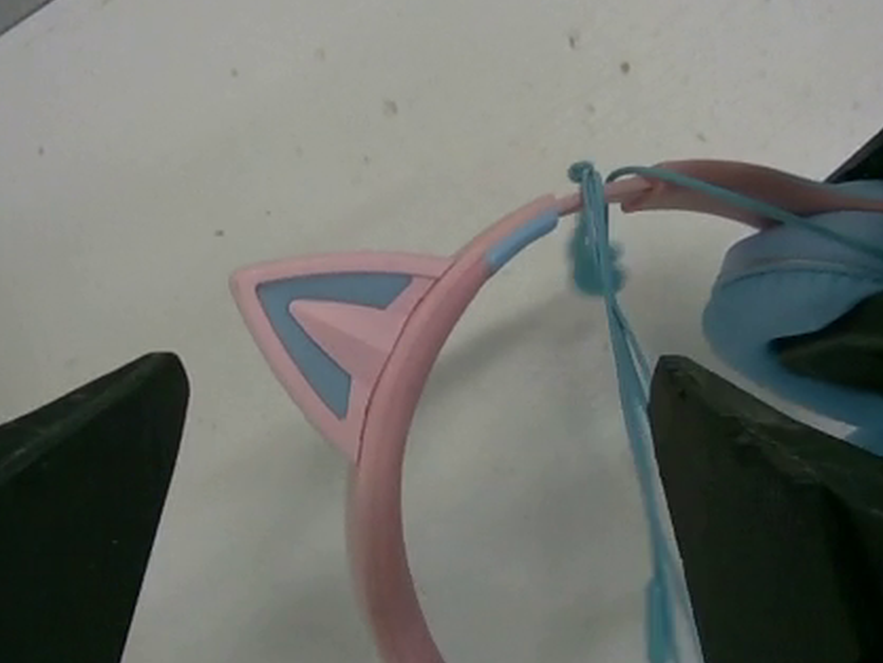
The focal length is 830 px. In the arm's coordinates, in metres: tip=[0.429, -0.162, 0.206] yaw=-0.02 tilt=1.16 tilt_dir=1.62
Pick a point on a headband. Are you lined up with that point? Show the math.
Headband: pixel (377, 503)
Where the gripper would land, going straight down: (513, 438)
Error right in the picture ~ -0.016 m
Error up in the picture ~ -0.024 m
Picture right, in the arm's axes = (cos(yaw), sin(yaw)) = (cos(-0.02), sin(-0.02)) = (1.000, -0.020)
Picture up, in the arm's axes = (-sin(yaw), cos(yaw)) = (0.020, 1.000)
Move = error right * picture right + error up * picture up = -0.016 * (1.000, -0.020) + (-0.024) * (0.020, 1.000) = (-0.016, -0.024) m
Target = tip + move = (0.429, -0.162) + (-0.016, -0.024) = (0.413, -0.186) m
Length of the move = sqrt((-0.016)**2 + (-0.024)**2) = 0.029 m
Lined up (within 0.02 m)? 0.029 >= 0.02, so no
